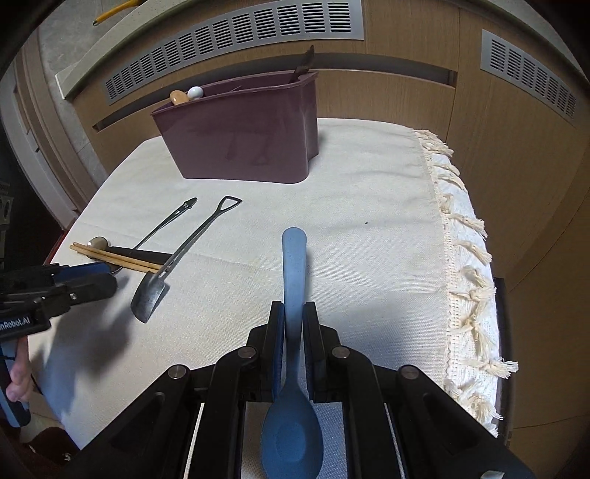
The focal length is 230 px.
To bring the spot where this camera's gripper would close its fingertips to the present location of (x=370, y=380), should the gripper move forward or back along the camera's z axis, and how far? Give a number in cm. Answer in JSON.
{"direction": "back", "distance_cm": 6.7}

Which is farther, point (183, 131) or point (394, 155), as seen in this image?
point (394, 155)

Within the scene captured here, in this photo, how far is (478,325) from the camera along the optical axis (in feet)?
0.357

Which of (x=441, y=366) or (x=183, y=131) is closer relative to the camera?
(x=441, y=366)

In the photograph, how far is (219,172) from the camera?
0.802 ft

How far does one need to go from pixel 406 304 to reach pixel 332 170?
0.525 ft

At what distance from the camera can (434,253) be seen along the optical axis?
0.151m

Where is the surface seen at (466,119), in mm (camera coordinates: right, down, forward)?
(289, -218, 250)

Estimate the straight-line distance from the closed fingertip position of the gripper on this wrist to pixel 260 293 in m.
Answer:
0.037

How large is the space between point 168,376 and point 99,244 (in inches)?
9.88

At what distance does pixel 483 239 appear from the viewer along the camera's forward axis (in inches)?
5.98

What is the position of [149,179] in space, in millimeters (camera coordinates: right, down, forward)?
(-228, -111, 293)

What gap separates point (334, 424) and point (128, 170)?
1.616ft

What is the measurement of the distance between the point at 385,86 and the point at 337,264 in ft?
0.990

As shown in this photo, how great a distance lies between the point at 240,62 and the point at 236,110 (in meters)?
0.219

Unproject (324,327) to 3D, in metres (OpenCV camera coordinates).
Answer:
(0.014, 0.036, 0.099)

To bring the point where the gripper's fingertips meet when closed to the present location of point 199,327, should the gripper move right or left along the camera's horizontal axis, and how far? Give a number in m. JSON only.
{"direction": "left", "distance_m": 0.069}

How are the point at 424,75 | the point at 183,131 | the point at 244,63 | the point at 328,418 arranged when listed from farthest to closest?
the point at 244,63, the point at 424,75, the point at 183,131, the point at 328,418

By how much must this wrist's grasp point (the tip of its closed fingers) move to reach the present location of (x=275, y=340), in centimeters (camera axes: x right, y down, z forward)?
(-0.9, 0.0, -4.3)

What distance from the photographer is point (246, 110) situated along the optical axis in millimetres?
170

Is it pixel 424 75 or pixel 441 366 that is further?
pixel 424 75

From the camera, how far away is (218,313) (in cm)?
15.1

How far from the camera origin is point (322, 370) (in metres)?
0.072

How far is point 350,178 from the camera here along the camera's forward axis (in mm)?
222

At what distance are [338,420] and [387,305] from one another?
7.9 cm

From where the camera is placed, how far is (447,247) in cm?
15.1

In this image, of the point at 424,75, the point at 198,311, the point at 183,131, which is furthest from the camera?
the point at 424,75
